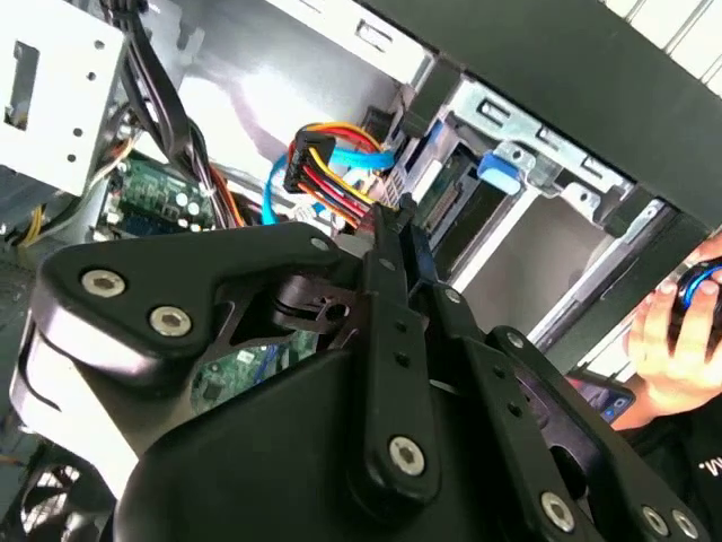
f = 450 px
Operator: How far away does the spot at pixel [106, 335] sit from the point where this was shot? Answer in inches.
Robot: It's 2.5 inches away.
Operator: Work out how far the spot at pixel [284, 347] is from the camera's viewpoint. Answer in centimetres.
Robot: I'd say 37.0 centimetres.
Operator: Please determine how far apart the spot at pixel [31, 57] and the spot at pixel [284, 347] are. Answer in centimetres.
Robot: Straight line: 26.9 centimetres.
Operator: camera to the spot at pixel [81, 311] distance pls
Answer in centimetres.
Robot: Somewhere near 6.4 centimetres.
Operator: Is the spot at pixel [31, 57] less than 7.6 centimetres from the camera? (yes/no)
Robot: No
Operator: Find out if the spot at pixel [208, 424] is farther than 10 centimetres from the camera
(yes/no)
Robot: No
